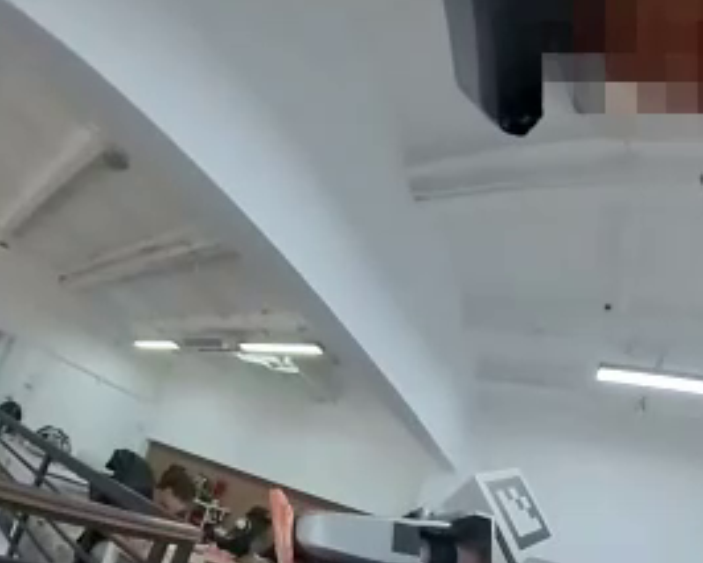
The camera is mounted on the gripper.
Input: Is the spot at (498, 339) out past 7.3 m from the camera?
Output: no
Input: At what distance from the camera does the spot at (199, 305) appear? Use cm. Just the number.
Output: 496.1
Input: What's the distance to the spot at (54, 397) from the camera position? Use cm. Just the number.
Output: 475.0
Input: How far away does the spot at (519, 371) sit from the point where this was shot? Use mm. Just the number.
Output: 3911
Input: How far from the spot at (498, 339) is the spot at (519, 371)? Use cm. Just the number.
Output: 52.0
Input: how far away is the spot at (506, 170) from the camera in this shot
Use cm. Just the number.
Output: 246.8
